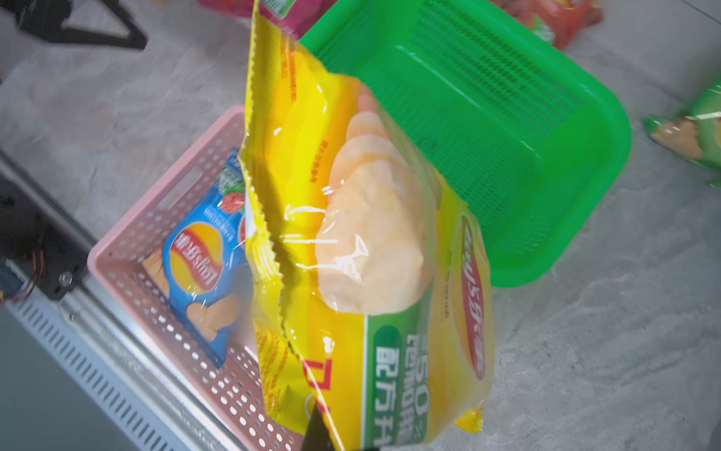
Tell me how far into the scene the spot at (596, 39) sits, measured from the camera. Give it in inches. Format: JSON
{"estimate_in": 19.4}
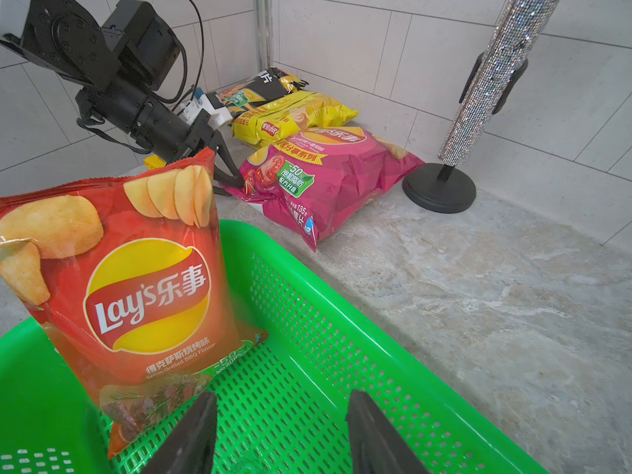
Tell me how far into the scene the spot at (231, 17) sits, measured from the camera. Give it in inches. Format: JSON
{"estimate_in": 23.5}
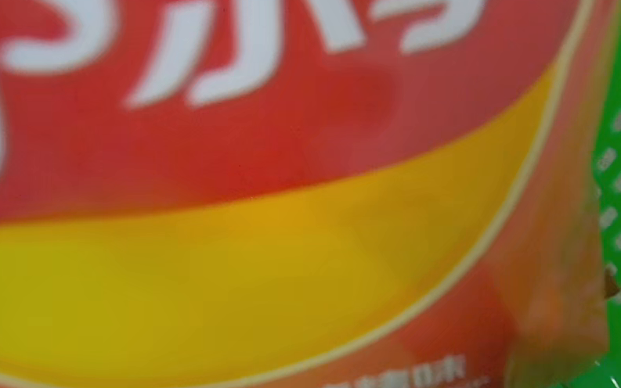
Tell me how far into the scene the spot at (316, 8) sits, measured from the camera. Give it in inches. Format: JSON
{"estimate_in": 2.2}
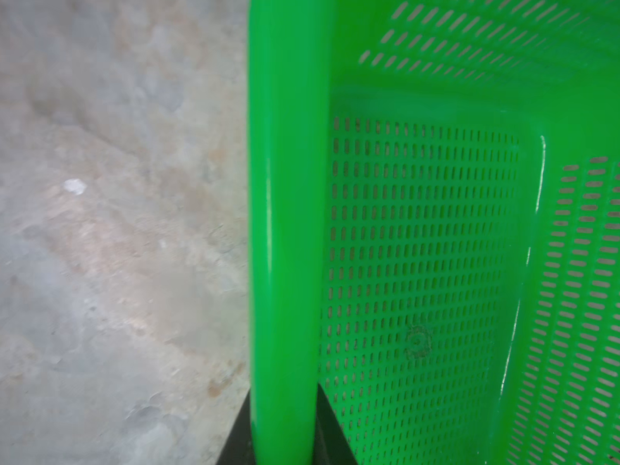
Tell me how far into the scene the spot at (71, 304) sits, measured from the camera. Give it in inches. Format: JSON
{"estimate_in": 5.1}
